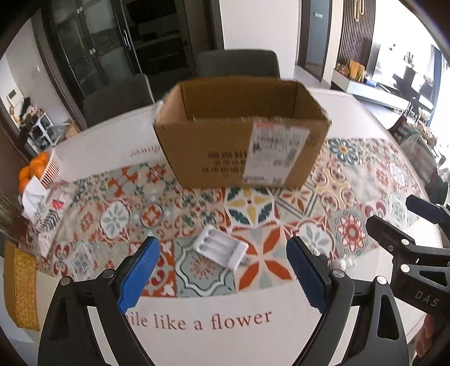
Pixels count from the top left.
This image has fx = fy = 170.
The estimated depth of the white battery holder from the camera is 0.262m.
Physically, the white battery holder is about 0.079m in length.
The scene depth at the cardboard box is 0.206m.
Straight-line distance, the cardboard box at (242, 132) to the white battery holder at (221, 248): 0.173m.
